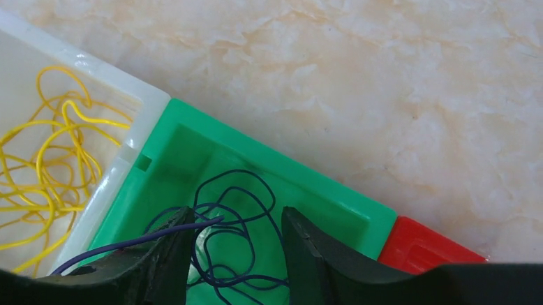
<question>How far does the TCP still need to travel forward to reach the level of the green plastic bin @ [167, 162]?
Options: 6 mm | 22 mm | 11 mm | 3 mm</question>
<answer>22 mm</answer>
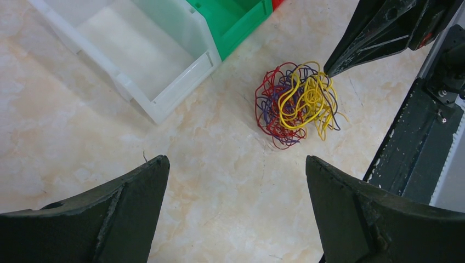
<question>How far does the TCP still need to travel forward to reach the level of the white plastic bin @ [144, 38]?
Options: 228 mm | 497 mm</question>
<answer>228 mm</answer>
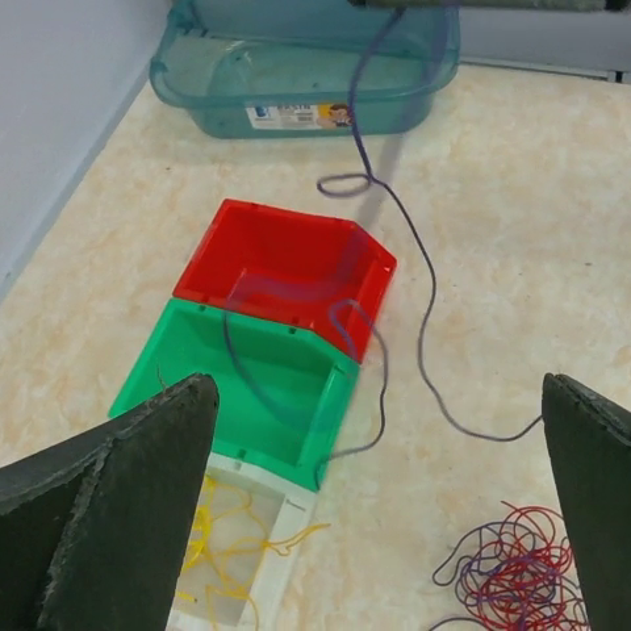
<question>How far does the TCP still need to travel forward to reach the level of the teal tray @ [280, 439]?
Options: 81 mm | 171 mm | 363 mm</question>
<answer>171 mm</answer>
